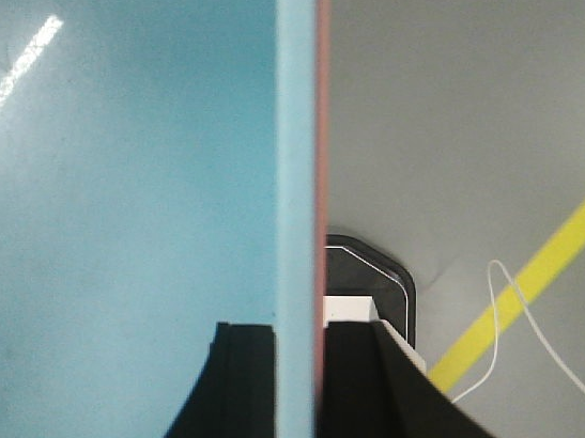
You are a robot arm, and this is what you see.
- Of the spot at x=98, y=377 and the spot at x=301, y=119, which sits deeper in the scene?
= spot at x=98, y=377
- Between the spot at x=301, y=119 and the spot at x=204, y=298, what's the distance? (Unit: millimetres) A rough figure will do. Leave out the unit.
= 126
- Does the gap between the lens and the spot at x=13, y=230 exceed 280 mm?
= No
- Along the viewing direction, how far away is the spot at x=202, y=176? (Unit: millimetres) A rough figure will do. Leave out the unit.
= 194
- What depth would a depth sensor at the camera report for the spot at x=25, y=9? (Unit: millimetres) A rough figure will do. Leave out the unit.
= 192
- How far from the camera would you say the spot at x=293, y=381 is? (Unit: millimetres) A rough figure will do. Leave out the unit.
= 84
